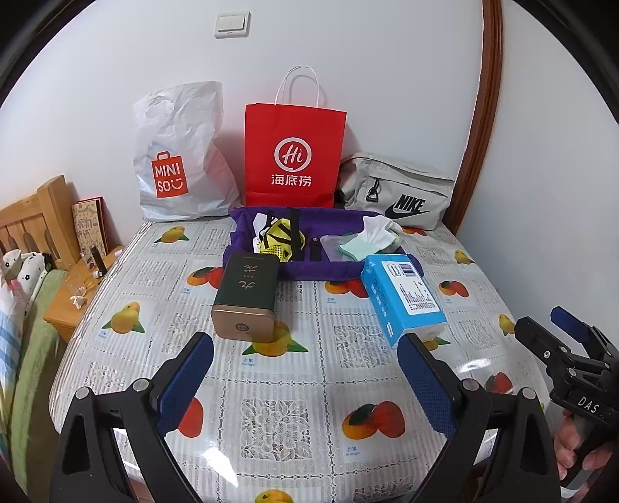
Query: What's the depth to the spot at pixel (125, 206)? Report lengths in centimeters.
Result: 62
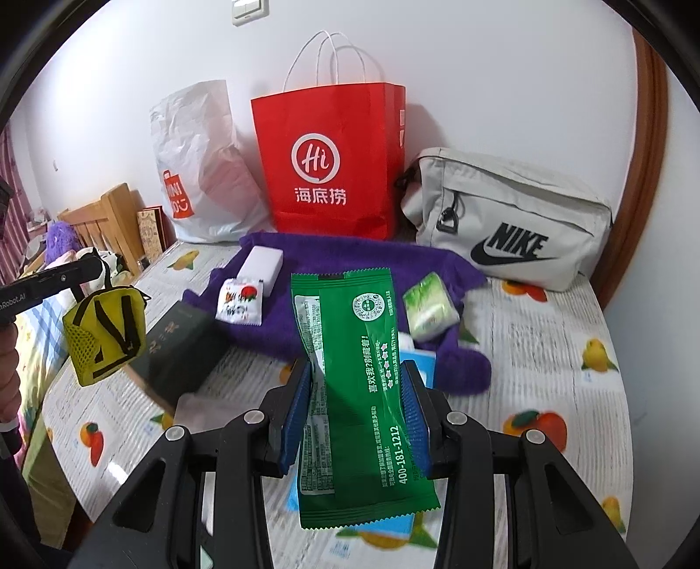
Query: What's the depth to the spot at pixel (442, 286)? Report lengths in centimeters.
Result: 30
